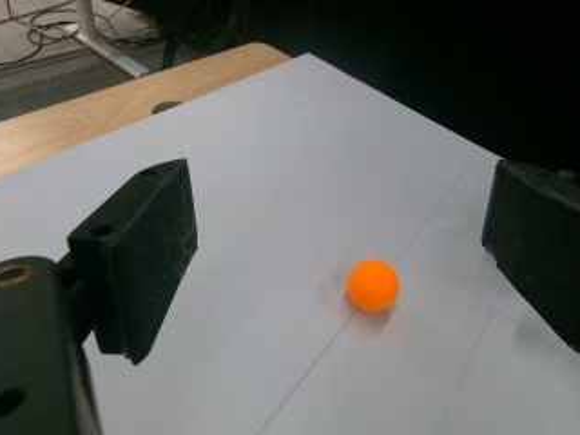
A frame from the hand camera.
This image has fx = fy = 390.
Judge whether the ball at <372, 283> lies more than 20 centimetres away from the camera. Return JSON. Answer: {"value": true}
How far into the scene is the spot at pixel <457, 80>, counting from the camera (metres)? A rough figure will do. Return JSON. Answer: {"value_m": 1.13}
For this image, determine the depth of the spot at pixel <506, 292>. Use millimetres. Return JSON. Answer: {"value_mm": 350}
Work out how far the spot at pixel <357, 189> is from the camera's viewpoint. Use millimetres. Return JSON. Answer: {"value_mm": 413}
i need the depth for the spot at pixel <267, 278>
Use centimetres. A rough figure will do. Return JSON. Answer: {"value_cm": 32}
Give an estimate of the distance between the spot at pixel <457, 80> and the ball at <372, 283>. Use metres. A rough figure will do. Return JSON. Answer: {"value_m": 1.05}
